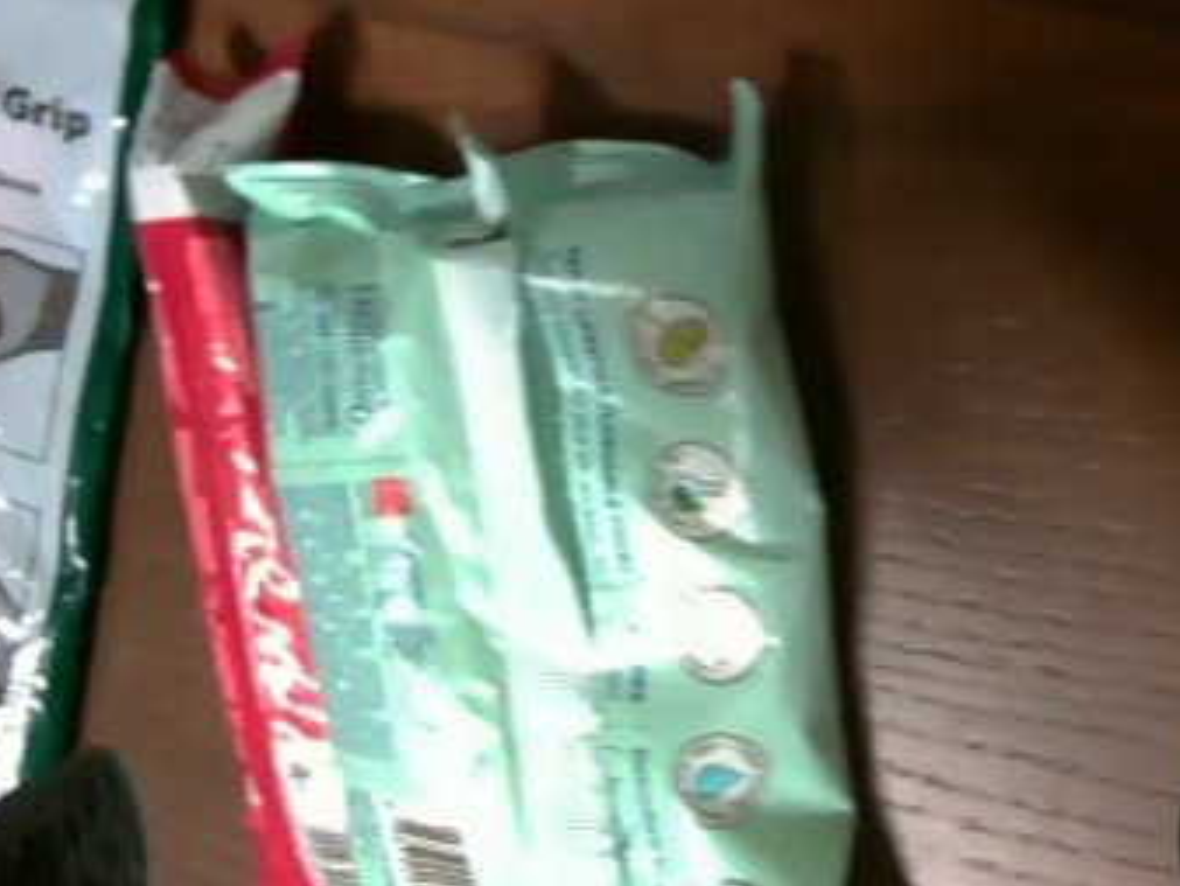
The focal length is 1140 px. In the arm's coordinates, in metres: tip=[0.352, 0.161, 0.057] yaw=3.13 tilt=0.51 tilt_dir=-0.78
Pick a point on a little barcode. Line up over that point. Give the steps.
Little barcode: at (435, 873)
Where the gripper would land: (796, 672)
Error right in the picture ≈ -0.052 m
Error up in the picture ≈ -0.036 m
Picture right, in the arm's axes = (cos(yaw), sin(yaw)) = (cos(3.13), sin(3.13)) = (-1.000, 0.012)
Picture up, in the arm's axes = (-sin(yaw), cos(yaw)) = (-0.012, -1.000)
Move = error right × picture right + error up × picture up = -0.052 × (-1.000, 0.012) + (-0.036) × (-0.012, -1.000) = (0.052, 0.035) m
Goal = tip + move = (0.352, 0.161) + (0.052, 0.035) = (0.404, 0.196) m
Distance to move = √(0.052² + 0.035²) = 0.063 m
Already lined up (within 0.02 m)? 0.063 ≥ 0.02, so no
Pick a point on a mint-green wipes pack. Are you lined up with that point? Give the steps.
Mint-green wipes pack: at (621, 604)
Where the gripper would land: (796, 672)
Error right in the picture ≈ -0.022 m
Error up in the picture ≈ 0.007 m
Picture right, in the arm's axes = (cos(yaw), sin(yaw)) = (cos(3.13), sin(3.13)) = (-1.000, 0.012)
Picture up, in the arm's axes = (-sin(yaw), cos(yaw)) = (-0.012, -1.000)
Move = error right × picture right + error up × picture up = -0.022 × (-1.000, 0.012) + 0.007 × (-0.012, -1.000) = (0.022, -0.007) m
Goal = tip + move = (0.352, 0.161) + (0.022, -0.007) = (0.374, 0.154) m
Distance to move = √(0.022² + (-0.007)²) = 0.023 m
Lined up (within 0.02 m)? 0.023 ≥ 0.02, so no
